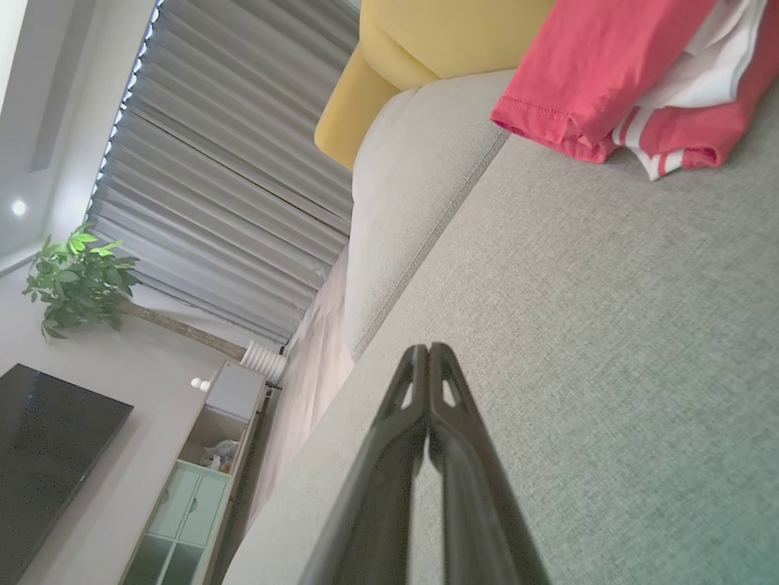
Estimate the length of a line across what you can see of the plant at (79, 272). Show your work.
Actual span ~ 71.4 cm
Edge pixels: (73, 232), (87, 325)
Span in the image = sqrt((87 - 73)**2 + (325 - 232)**2) = 94 px
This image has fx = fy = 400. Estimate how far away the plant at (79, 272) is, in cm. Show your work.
Depth = focal length * actual span / span in the image = 400 * 71.4 / 94 = 303.8 cm
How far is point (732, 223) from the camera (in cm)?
14.2
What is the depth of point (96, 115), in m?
3.00
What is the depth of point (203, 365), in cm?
334.3
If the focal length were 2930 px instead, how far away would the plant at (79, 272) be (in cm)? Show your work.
Depth = focal length * actual span / span in the image = 2930 * 71.4 / 94 = 2225.6 cm
